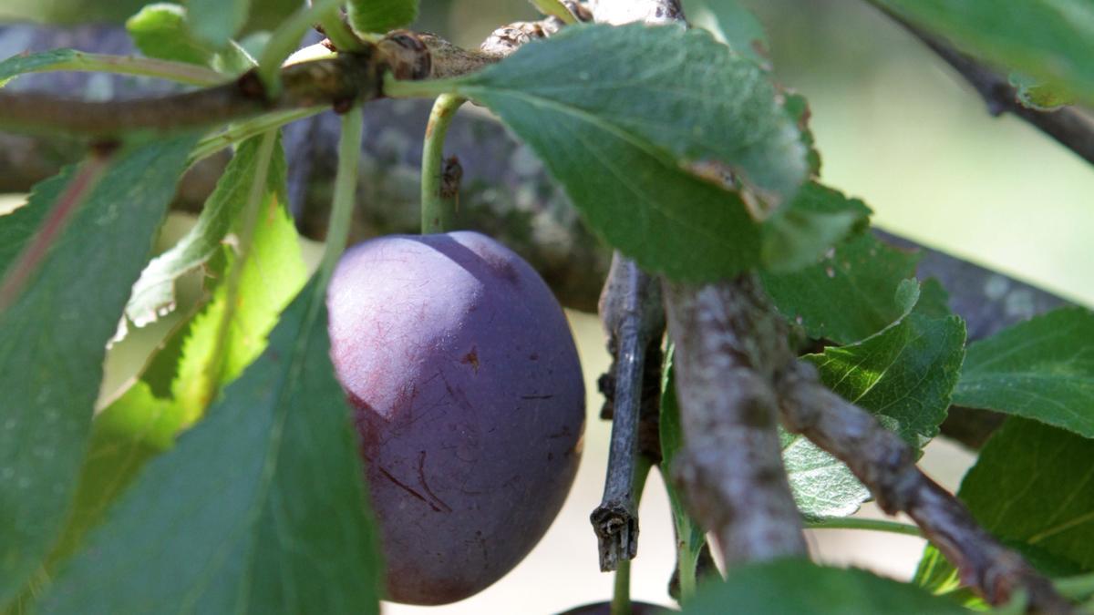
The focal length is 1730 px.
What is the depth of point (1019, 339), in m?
0.235
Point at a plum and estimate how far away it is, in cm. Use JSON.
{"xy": [455, 404], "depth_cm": 20.1}
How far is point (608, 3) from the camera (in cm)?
21.2
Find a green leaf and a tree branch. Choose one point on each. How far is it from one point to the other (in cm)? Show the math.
Green leaf: pixel (191, 353), depth ≈ 22.6 cm
Tree branch: pixel (627, 399), depth ≈ 21.7 cm
Difference in the image plane ≈ 5.7 cm
Depth difference = 22.6 - 21.7 = 0.9 cm
Total distance = sqrt(difference in the image plane^2 + depth difference^2) = sqrt(5.7^2 + 0.9^2) = 5.8 cm
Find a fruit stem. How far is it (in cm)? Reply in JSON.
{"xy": [438, 169], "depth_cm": 22.6}
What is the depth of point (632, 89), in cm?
17.1
